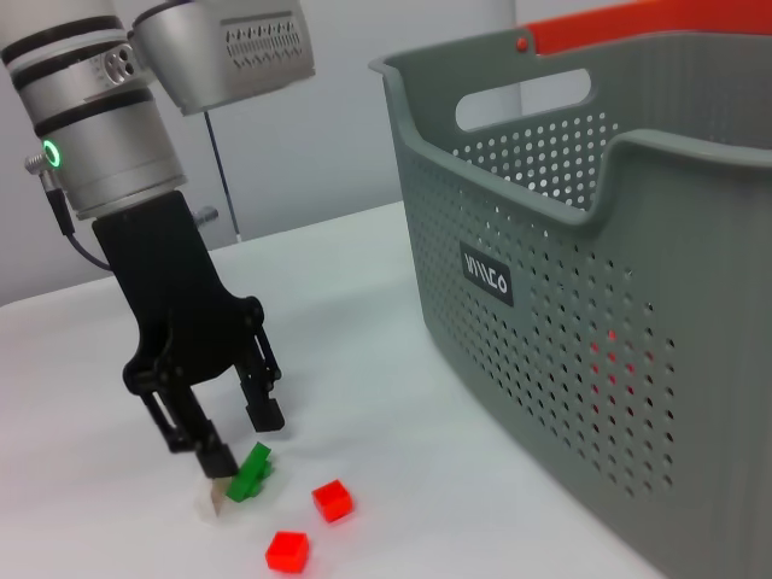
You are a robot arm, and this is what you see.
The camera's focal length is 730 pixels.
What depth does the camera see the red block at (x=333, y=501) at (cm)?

38

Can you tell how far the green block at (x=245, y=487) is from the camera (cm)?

41

